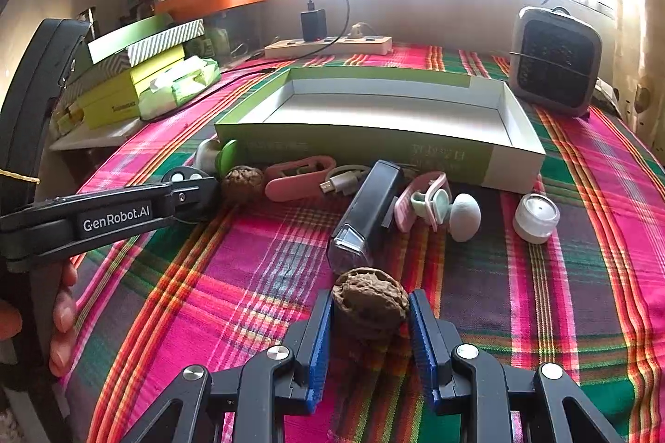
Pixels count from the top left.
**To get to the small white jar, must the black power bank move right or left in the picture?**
right

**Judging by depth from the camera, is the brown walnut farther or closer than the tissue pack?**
closer

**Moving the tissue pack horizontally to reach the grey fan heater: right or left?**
right

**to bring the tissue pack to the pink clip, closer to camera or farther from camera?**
closer

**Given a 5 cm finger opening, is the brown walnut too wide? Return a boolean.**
False

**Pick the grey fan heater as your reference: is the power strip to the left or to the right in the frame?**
left

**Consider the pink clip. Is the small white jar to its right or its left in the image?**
right

